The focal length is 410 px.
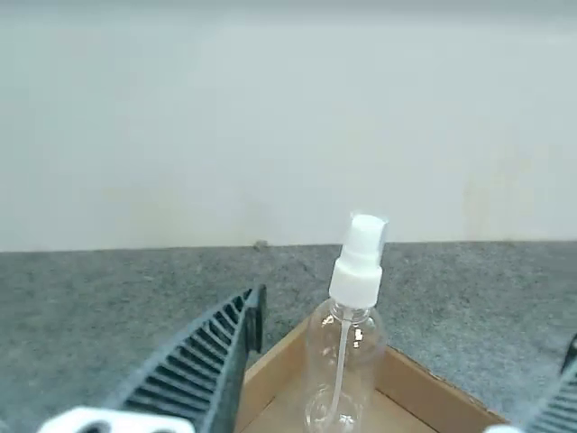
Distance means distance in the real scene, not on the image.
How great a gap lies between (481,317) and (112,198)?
1.101ft

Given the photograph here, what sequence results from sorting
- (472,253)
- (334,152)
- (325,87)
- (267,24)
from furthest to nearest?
(472,253) → (334,152) → (325,87) → (267,24)

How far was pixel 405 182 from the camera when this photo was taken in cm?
37.5

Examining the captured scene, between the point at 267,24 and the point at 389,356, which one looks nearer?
the point at 389,356

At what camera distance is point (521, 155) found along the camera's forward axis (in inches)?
14.29

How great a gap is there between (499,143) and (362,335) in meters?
0.240

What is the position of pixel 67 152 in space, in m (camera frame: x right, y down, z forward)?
(-0.194, -0.054, 0.341)

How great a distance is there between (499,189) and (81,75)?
14.50 inches

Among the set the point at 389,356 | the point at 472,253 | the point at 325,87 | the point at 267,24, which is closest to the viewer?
the point at 389,356

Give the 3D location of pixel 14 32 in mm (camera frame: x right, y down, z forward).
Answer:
(-201, -130, 285)

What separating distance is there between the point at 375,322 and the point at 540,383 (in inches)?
6.39

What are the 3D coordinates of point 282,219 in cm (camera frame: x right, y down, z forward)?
(-1.7, 0.3, 39.2)

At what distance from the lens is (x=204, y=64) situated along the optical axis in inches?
12.02

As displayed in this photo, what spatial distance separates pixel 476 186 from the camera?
0.381 metres

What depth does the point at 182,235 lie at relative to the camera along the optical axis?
0.396 meters

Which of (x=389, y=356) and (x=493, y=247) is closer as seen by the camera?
(x=389, y=356)

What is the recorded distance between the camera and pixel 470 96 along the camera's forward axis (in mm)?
328

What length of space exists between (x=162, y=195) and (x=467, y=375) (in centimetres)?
28.8

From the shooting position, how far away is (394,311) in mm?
339

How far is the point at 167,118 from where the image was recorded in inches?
12.93

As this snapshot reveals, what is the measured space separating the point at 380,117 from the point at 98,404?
11.59 inches

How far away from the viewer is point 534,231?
0.414m

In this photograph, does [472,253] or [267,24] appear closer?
[267,24]
